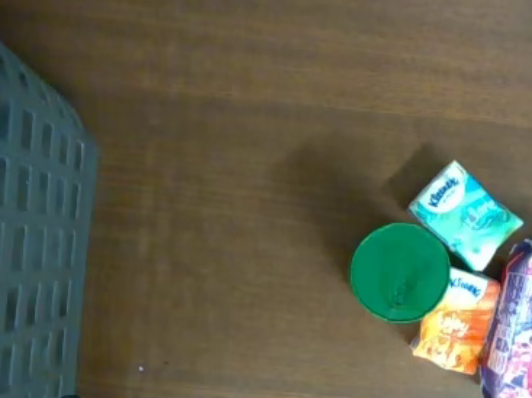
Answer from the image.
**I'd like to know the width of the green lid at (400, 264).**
Just about 65 millimetres.

